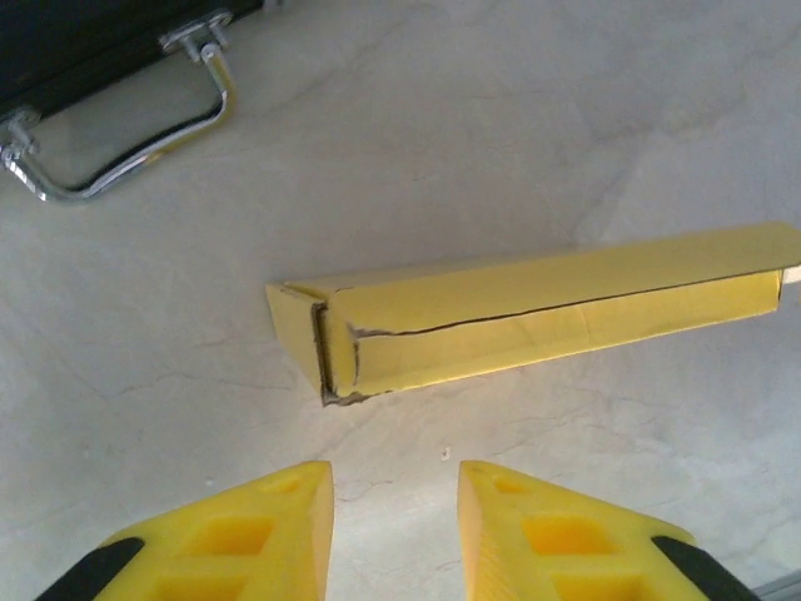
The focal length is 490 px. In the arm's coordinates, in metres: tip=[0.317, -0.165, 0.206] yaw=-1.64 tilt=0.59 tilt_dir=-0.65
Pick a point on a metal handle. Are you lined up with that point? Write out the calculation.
Metal handle: at (20, 155)
Where the gripper would land: (276, 377)
Offset right in the image ≈ -0.109 m
Offset up in the image ≈ 0.102 m
Image right, in the arm's axes = (cos(yaw), sin(yaw)) = (cos(-1.64), sin(-1.64)) = (-0.069, -0.998)
Image up, in the arm's axes = (-sin(yaw), cos(yaw)) = (0.998, -0.069)
Move = offset right × image right + offset up × image up = -0.109 × (-0.069, -0.998) + 0.102 × (0.998, -0.069) = (0.109, 0.102) m
Target = tip + move = (0.317, -0.165) + (0.109, 0.102) = (0.426, -0.063) m
Length of the move = √(0.109² + 0.102²) = 0.149 m
Lined up (within 0.02 m)? 0.149 ≥ 0.02, so no
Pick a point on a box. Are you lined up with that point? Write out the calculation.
Box: at (366, 334)
Where the gripper would land: (276, 377)
Offset right in the image ≈ 0.004 m
Offset up in the image ≈ 0.028 m
Image right, in the arm's axes = (cos(yaw), sin(yaw)) = (cos(-1.64), sin(-1.64)) = (-0.069, -0.998)
Image up, in the arm's axes = (-sin(yaw), cos(yaw)) = (0.998, -0.069)
Move = offset right × image right + offset up × image up = 0.004 × (-0.069, -0.998) + 0.028 × (0.998, -0.069) = (0.028, -0.006) m
Target = tip + move = (0.317, -0.165) + (0.028, -0.006) = (0.345, -0.171) m
Length of the move = √(0.028² + (-0.006)²) = 0.029 m
Lined up (within 0.02 m)? 0.029 ≥ 0.02, so no
